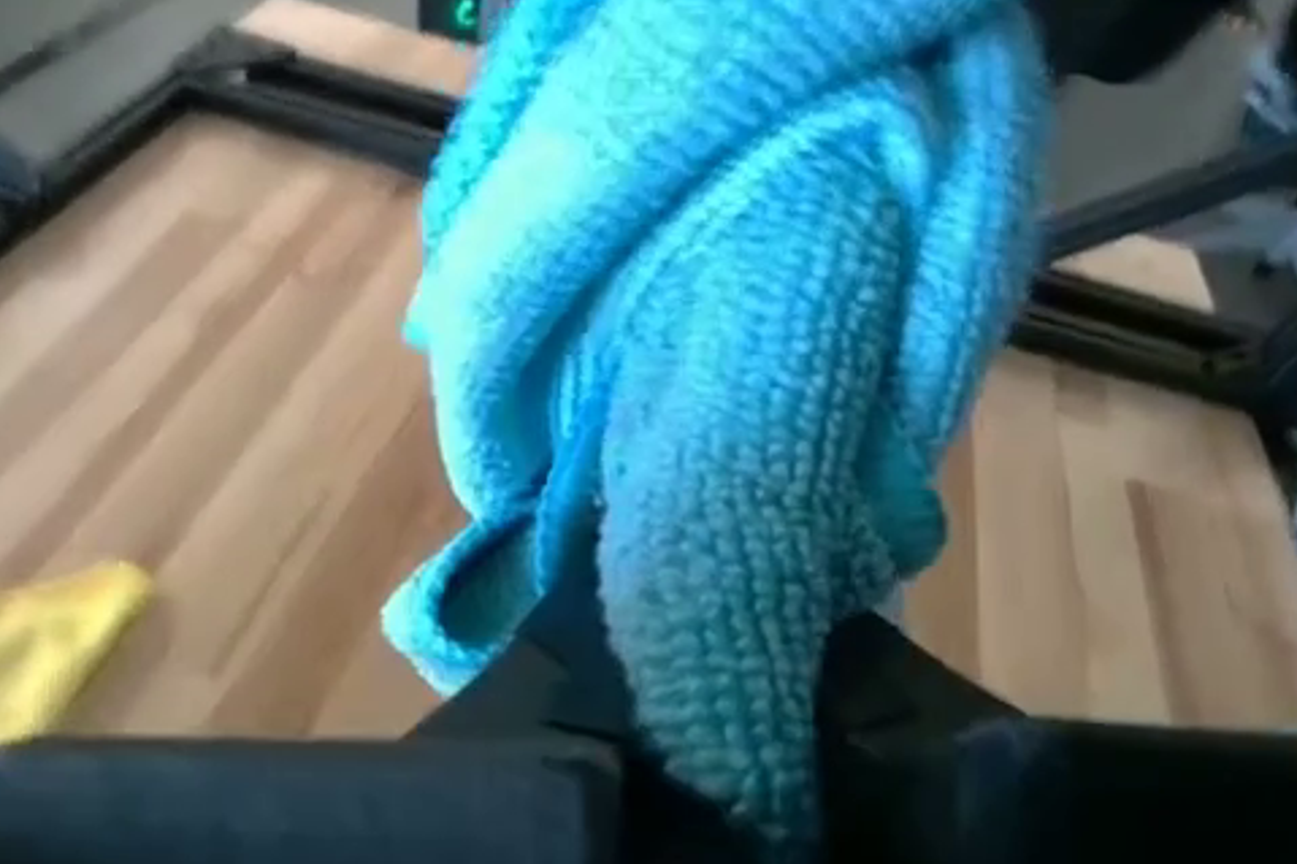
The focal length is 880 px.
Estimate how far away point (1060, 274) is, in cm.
56.5
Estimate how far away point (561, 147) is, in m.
0.091
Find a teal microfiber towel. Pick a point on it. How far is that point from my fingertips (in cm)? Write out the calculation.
Where the fingertips would meet: at (683, 570), depth ~ 11.0 cm
Teal microfiber towel: at (732, 258), depth ~ 8.4 cm
Forward = object depth - fingertip depth = 8.4 - 11.0 = -2.6 cm
Right of the fingertips ~ 0.2 cm
Down from the fingertips ~ -3.4 cm
Distance = sqrt(forward**2 + right**2 + down**2) = sqrt((-2.6)**2 + 0.2**2 + (-3.4)**2) = 4.3 cm
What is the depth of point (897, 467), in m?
0.087
